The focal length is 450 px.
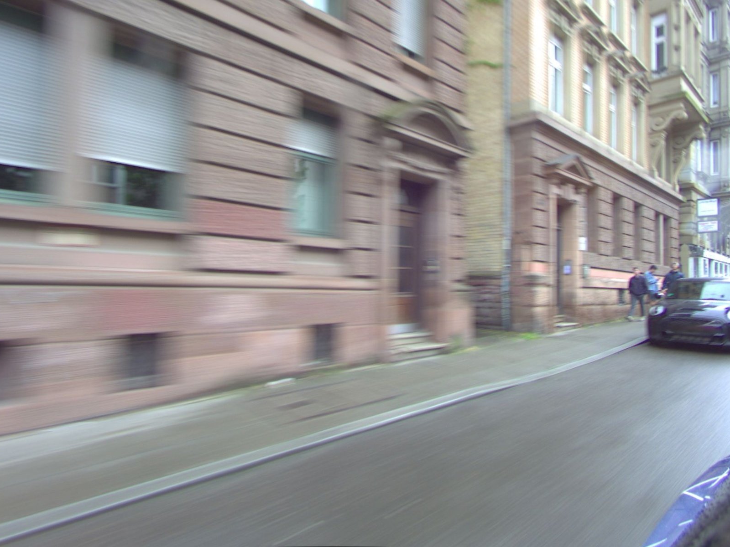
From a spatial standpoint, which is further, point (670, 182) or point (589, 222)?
point (670, 182)

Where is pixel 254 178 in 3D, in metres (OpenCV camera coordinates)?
(-1.39, -1.16, 5.60)

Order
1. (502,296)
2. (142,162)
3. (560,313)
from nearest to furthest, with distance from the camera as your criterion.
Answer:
(142,162), (502,296), (560,313)

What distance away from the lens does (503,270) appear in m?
11.5

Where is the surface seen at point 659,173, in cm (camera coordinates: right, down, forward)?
(1092, -359, 1758)

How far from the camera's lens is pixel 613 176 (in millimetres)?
14610

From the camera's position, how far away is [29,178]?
10564 mm

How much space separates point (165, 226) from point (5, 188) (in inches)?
58.5

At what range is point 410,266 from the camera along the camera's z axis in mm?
8340

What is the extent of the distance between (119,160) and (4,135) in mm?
1045

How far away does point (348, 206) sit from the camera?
6859 mm

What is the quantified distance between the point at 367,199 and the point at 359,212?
0.97 ft

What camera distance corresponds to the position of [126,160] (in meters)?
4.93

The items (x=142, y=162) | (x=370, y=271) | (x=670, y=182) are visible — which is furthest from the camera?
(x=670, y=182)

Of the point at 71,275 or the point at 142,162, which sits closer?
the point at 71,275

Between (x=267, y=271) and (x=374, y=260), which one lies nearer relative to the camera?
(x=267, y=271)

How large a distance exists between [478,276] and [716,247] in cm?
2084

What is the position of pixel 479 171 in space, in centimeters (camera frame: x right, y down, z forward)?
(299, -259, 1210)

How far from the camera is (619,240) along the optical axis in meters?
15.6

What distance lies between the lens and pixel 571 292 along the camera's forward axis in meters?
12.5

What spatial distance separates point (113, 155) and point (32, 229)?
1188 mm

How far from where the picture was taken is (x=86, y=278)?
4215 millimetres

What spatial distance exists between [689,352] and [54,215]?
10527 mm
